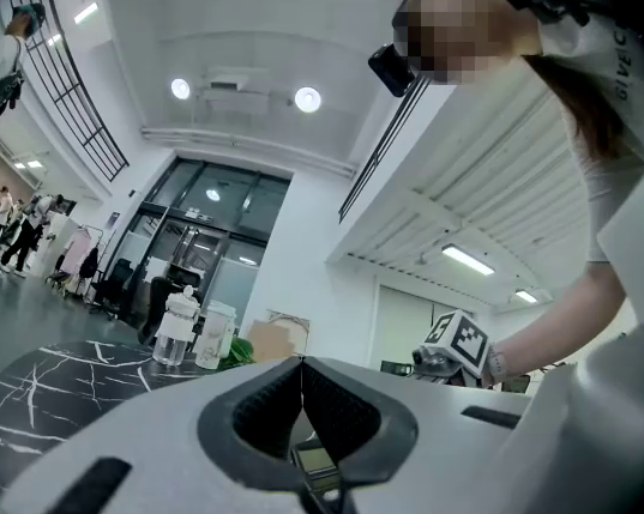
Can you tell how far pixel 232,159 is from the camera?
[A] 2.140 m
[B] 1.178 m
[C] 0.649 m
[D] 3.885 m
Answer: D
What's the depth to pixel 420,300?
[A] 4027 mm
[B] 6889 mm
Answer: A
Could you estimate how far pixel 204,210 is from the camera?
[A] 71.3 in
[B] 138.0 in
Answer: B
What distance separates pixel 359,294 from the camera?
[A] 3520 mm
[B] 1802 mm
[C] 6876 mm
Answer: A
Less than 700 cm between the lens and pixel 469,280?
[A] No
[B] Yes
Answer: B
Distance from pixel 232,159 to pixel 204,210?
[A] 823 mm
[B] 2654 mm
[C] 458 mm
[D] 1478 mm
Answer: D
